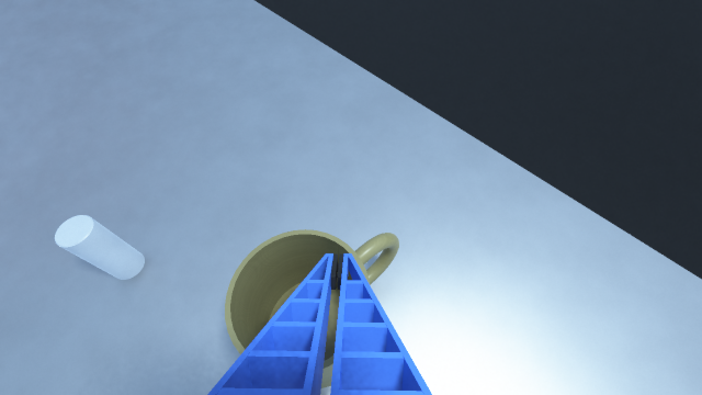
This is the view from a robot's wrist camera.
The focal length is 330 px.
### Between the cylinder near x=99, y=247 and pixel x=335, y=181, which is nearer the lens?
cylinder near x=99, y=247

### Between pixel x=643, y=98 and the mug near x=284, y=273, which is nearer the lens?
mug near x=284, y=273

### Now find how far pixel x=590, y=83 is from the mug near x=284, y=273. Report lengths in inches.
60.3

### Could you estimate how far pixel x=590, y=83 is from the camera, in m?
1.292

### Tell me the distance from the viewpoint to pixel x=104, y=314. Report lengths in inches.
10.1

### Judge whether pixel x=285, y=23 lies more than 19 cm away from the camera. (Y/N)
Y.

